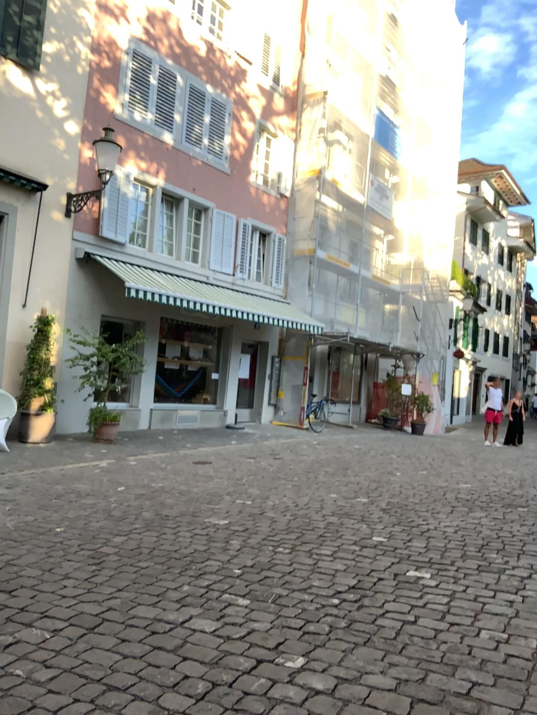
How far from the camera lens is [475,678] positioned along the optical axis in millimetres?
2393

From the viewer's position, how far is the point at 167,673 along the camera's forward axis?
246 centimetres

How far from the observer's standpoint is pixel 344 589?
3.44 metres

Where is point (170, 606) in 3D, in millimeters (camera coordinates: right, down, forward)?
(-516, 1368, 3182)

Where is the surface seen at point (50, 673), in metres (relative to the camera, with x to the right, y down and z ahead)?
(-0.90, 1.34, 2.48)

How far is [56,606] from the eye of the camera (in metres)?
3.18

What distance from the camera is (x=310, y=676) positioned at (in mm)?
2420

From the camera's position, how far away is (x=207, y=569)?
3748 mm

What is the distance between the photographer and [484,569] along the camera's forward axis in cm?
385

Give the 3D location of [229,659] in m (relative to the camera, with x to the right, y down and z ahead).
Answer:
(-0.16, 1.34, 2.58)

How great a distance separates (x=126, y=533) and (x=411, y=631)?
2.35m

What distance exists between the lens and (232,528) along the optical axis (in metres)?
4.66

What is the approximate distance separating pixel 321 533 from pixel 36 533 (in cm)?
212

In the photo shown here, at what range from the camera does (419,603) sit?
3248 mm
